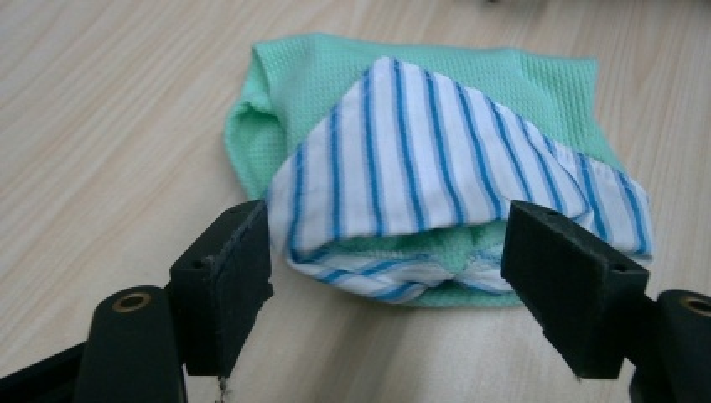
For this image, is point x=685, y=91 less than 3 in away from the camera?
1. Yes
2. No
2
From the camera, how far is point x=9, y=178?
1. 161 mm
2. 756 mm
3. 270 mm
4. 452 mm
1
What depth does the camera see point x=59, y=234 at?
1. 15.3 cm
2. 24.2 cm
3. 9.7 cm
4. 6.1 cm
1
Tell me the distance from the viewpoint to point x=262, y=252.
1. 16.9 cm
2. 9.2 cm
2
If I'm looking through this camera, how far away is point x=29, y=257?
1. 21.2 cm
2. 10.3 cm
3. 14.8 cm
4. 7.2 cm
3
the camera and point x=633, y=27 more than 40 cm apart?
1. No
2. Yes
1
